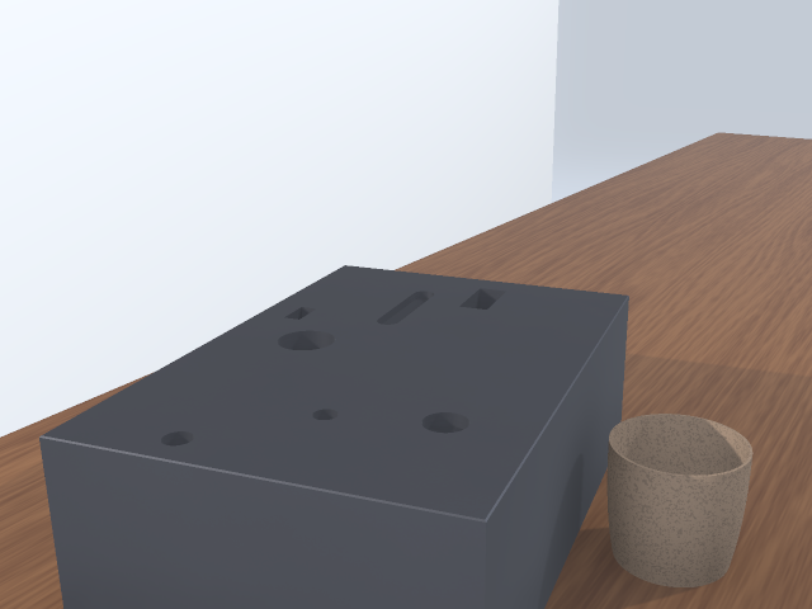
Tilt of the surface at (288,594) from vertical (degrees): 0
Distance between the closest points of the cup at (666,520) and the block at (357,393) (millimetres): 11
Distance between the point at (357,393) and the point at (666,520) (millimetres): 119
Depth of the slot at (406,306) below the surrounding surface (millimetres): 4
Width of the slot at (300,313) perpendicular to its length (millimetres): 8
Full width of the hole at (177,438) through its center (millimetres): 10
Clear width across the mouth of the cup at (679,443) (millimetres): 51
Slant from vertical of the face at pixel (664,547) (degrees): 6
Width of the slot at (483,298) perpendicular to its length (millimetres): 13
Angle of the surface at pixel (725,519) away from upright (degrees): 3
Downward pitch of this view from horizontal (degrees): 18
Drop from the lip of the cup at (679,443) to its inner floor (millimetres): 40
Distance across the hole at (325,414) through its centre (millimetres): 9
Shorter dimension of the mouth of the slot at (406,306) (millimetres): 10
